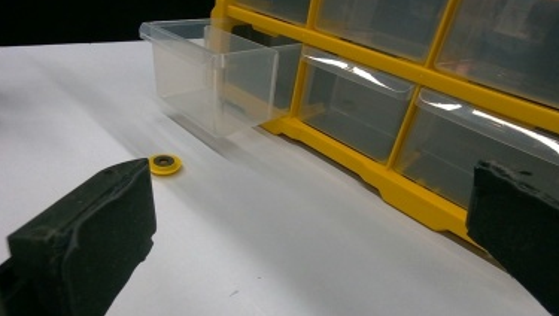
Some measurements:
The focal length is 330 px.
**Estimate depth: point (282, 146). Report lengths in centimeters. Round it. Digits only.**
36

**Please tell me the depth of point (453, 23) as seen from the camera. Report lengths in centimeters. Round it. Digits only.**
23

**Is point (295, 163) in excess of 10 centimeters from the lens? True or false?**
true

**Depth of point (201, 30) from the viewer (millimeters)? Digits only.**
365

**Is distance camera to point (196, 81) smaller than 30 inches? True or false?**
true

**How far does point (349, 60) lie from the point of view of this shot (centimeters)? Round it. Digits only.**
29

